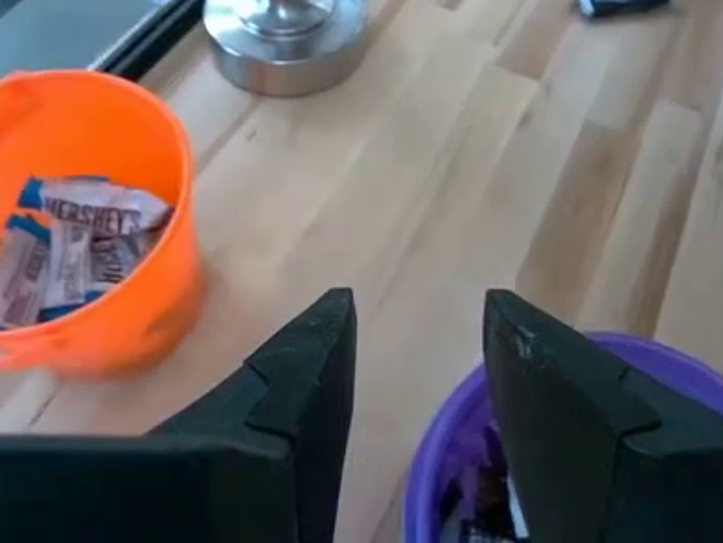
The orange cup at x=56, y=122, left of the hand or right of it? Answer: left
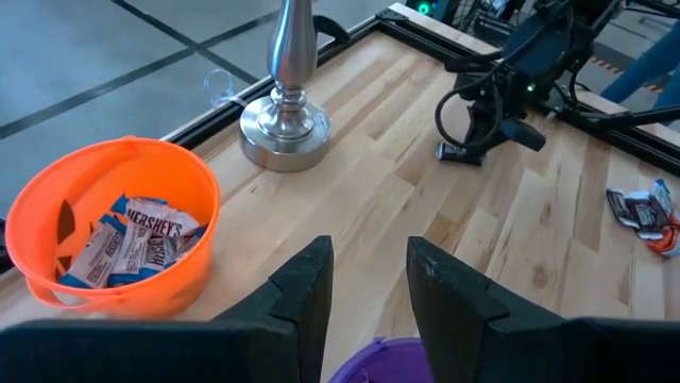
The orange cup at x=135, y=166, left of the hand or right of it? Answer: left
